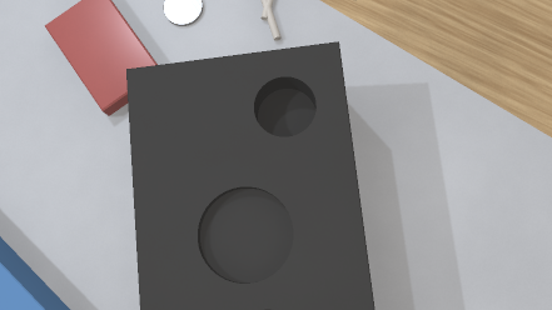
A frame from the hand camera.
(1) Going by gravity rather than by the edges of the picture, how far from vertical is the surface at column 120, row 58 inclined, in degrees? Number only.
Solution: 90
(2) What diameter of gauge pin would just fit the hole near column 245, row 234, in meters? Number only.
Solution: 0.036
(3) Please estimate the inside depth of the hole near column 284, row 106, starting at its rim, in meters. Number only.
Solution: 0.013
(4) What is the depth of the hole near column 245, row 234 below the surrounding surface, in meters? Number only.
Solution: 0.004
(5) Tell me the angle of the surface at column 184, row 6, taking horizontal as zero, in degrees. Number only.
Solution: 0
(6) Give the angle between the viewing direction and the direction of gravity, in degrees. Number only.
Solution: 13
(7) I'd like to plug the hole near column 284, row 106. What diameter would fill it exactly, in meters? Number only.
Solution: 0.024
